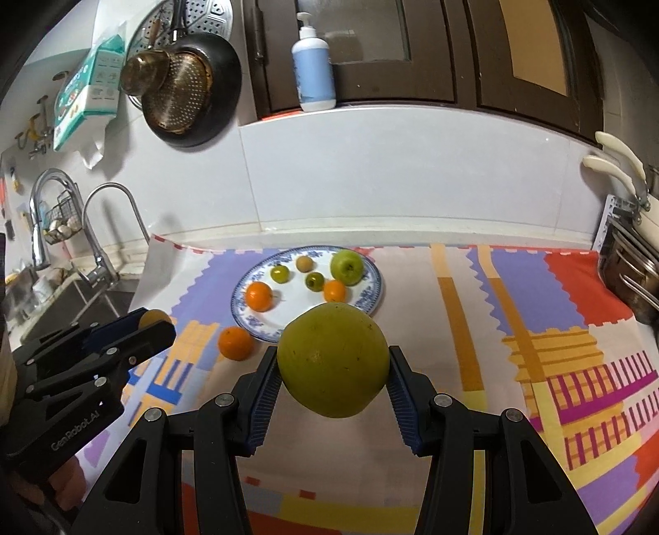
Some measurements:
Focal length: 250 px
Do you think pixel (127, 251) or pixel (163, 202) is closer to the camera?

pixel (163, 202)

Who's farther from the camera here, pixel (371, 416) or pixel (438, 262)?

pixel (438, 262)

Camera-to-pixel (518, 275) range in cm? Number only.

34.1

